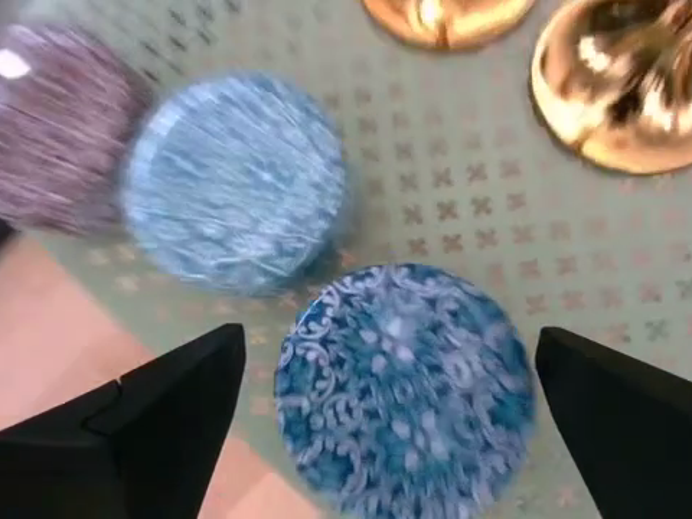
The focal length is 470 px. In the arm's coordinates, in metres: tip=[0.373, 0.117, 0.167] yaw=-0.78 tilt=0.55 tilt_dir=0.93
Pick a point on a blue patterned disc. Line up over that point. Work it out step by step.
Blue patterned disc: pixel (402, 382)
Spot straight below the gripper: (389, 345)
Error right in the picture ≈ 0.003 m
Error up in the picture ≈ -0.009 m
Picture right, in the arm's axes = (cos(yaw), sin(yaw)) = (cos(-0.78), sin(-0.78)) = (0.711, -0.703)
Picture up, in the arm's axes = (-sin(yaw), cos(yaw)) = (0.703, 0.711)
Move = error right · picture right + error up · picture up = 0.003 · (0.711, -0.703) + (-0.009) · (0.703, 0.711) = (-0.004, -0.009) m
Target = tip + move = (0.373, 0.117) + (-0.004, -0.009) = (0.369, 0.108) m
Length of the move = √((-0.004)² + (-0.009)²) = 0.010 m
Lined up before the move (within 0.02 m)? 0.010 < 0.02, so yes
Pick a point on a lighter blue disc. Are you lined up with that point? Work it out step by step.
Lighter blue disc: pixel (234, 182)
Spot straight below the gripper: (389, 345)
Error right in the picture ≈ -0.039 m
Error up in the picture ≈ 0.043 m
Picture right, in the arm's axes = (cos(yaw), sin(yaw)) = (cos(-0.78), sin(-0.78)) = (0.711, -0.703)
Picture up, in the arm's axes = (-sin(yaw), cos(yaw)) = (0.703, 0.711)
Move = error right · picture right + error up · picture up = -0.039 · (0.711, -0.703) + 0.043 · (0.703, 0.711) = (0.002, 0.058) m
Target = tip + move = (0.373, 0.117) + (0.002, 0.058) = (0.375, 0.175) m
Length of the move = √(0.002² + 0.058²) = 0.058 m
Lined up (within 0.02 m)? 0.058 ≥ 0.02, so no
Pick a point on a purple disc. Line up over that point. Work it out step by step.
Purple disc: pixel (36, 137)
Spot straight below the gripper: (389, 345)
Error right in the picture ≈ -0.099 m
Error up in the picture ≈ 0.061 m
Picture right, in the arm's axes = (cos(yaw), sin(yaw)) = (cos(-0.78), sin(-0.78)) = (0.711, -0.703)
Picture up, in the arm's axes = (-sin(yaw), cos(yaw)) = (0.703, 0.711)
Move = error right · picture right + error up · picture up = -0.099 · (0.711, -0.703) + 0.061 · (0.703, 0.711) = (-0.028, 0.113) m
Target = tip + move = (0.373, 0.117) + (-0.028, 0.113) = (0.345, 0.230) m
Length of the move = √((-0.028)² + 0.113²) = 0.116 m
Lined up before the move (within 0.02 m)? 0.116 ≥ 0.02, so no
